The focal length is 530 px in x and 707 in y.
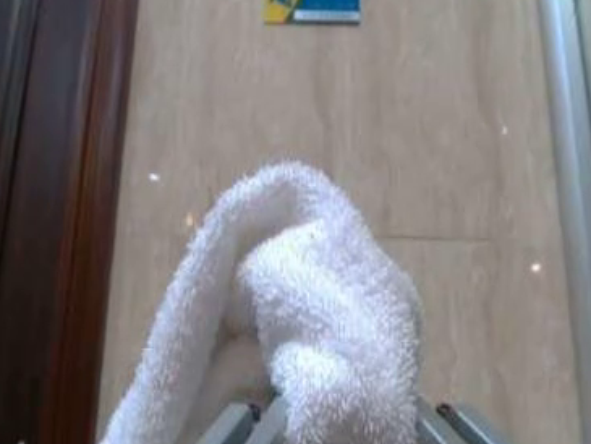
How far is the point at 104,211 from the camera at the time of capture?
23.49 inches

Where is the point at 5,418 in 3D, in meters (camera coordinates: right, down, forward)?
(-0.361, 0.184, 0.659)

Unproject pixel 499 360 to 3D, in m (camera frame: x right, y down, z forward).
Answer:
(0.228, 0.116, 0.572)

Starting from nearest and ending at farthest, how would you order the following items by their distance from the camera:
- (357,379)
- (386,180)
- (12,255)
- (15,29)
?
(357,379) → (386,180) → (12,255) → (15,29)

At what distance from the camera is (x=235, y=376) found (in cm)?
19.1

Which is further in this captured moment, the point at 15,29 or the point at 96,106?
the point at 15,29

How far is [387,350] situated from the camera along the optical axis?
0.16 meters

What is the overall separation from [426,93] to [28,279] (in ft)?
1.81

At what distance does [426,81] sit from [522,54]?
5.18 inches

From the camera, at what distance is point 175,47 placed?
2.198ft

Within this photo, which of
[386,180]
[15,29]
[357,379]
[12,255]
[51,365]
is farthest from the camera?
[15,29]

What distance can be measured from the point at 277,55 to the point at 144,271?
25.9 centimetres

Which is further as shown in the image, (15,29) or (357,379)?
(15,29)

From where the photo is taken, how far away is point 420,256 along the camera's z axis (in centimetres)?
60.2

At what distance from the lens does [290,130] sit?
641 millimetres

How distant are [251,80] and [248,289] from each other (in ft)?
1.64

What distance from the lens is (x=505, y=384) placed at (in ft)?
1.86

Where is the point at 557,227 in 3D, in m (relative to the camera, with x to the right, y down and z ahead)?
(0.313, 0.005, 0.609)

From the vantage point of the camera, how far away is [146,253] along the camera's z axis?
1.985 feet

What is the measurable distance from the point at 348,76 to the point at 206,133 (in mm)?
186

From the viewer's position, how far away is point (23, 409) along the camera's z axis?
0.66 metres

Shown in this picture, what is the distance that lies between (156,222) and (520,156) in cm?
44.4
